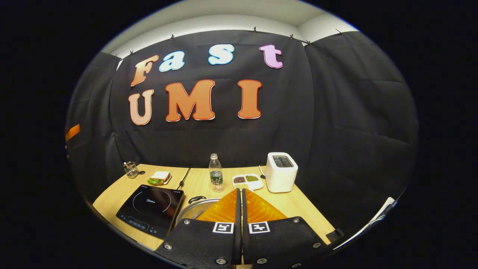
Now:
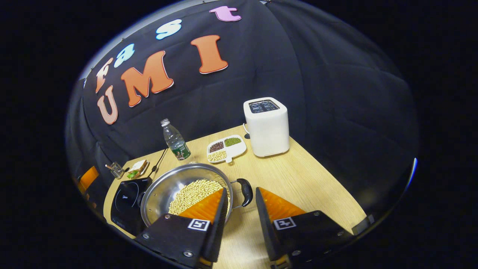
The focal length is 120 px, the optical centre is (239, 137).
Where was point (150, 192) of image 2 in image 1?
[190, 207]
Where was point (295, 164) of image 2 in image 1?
[294, 199]
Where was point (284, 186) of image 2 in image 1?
[285, 211]
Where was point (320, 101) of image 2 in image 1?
[321, 156]
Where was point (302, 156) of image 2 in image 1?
[299, 196]
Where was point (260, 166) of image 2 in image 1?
[271, 198]
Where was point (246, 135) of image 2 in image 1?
[262, 176]
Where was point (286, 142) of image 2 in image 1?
[291, 186]
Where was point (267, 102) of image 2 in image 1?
[285, 157]
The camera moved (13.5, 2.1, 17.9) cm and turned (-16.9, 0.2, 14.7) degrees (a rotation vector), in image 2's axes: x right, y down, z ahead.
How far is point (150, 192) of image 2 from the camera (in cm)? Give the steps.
Match in image 1: (190, 207)
Lens distortion: too large to triangulate
Estimated depth ≈ 23.6 cm
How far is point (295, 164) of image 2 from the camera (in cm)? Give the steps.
Match in image 1: (294, 199)
Lens distortion: too large to triangulate
Estimated depth ≈ 31.5 cm
